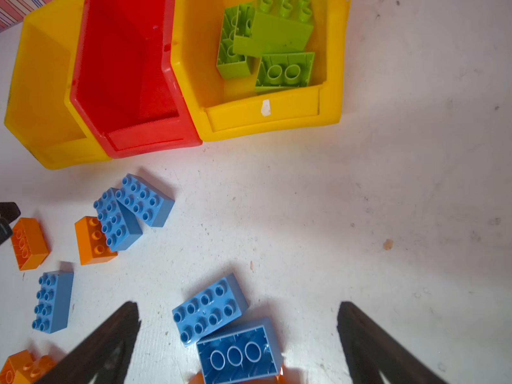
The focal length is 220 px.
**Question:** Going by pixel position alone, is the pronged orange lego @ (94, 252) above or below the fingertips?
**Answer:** above

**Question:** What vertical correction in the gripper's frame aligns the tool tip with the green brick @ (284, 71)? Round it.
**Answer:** up by 9 cm

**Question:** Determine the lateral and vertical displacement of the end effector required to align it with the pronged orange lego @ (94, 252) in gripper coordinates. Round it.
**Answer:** left by 16 cm, down by 7 cm

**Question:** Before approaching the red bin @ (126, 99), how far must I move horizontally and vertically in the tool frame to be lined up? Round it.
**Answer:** left by 14 cm, up by 6 cm

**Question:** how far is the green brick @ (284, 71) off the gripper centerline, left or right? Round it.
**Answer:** right by 4 cm

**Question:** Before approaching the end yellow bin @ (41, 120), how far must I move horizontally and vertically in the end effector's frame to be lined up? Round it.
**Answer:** left by 27 cm, up by 4 cm

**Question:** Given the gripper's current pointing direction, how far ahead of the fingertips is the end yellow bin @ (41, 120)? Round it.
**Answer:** 23 cm

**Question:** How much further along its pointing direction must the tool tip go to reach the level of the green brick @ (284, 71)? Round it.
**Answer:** 16 cm

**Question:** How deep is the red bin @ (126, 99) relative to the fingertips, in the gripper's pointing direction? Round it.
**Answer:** 22 cm

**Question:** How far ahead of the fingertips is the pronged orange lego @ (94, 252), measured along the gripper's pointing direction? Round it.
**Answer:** 12 cm

